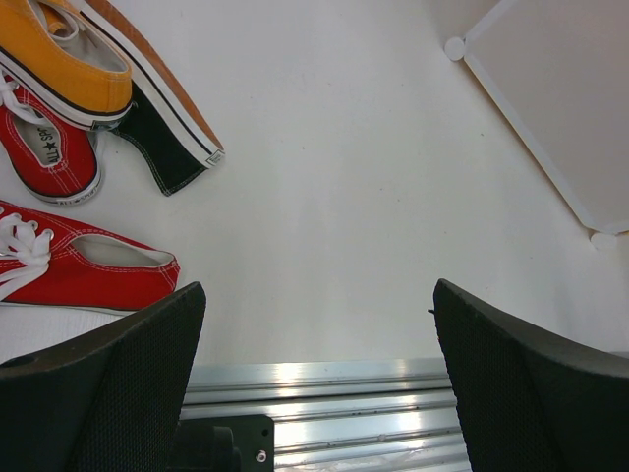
Would turning the camera left reduce the error in centring the red shoe seen at (60,261)?

Yes.

Poking the red shoe seen at (60,261) so it moves toward the image's vertical centre line: left or right side?

Left.

